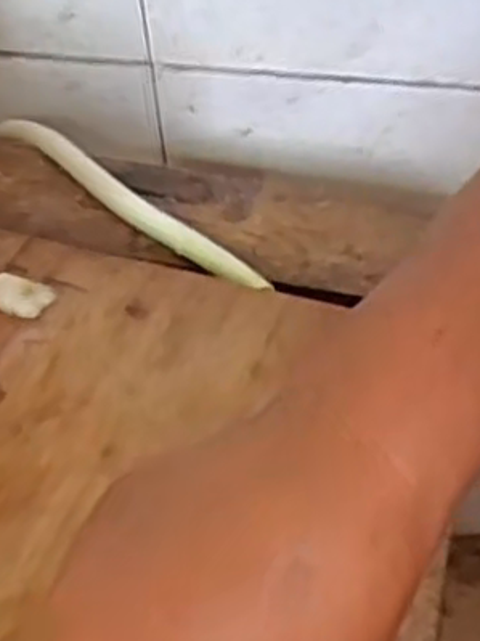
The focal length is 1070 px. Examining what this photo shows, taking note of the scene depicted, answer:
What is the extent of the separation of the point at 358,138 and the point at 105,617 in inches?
15.18

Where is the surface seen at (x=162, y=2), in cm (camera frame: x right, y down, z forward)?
(-4.0, -16.3, 53.7)

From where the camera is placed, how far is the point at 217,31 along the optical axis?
545 mm

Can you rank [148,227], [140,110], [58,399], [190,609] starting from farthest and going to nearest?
[140,110]
[148,227]
[58,399]
[190,609]

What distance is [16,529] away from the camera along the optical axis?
1.345 feet

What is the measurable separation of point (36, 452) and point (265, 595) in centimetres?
20.5

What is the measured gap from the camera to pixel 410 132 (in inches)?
22.44

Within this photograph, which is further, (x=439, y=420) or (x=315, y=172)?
(x=315, y=172)

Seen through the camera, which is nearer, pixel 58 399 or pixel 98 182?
pixel 58 399

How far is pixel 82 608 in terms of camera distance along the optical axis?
9.78 inches

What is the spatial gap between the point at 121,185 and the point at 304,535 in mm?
318

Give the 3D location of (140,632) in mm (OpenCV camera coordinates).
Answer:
(-21, 67, 241)

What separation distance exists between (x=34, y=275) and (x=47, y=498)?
113 mm

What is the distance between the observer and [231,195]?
0.536 meters

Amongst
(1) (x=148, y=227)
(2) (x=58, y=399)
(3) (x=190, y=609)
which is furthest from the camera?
(1) (x=148, y=227)

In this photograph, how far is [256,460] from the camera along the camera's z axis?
0.265 metres

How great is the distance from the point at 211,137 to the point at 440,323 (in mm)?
362

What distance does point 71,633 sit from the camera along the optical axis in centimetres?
24.5

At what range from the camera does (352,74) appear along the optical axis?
550mm

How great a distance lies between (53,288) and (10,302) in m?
0.020

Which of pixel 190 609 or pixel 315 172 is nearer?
pixel 190 609

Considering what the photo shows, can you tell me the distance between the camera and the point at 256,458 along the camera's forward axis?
10.43 inches

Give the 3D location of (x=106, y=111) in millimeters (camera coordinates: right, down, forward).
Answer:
(-75, -117, 592)
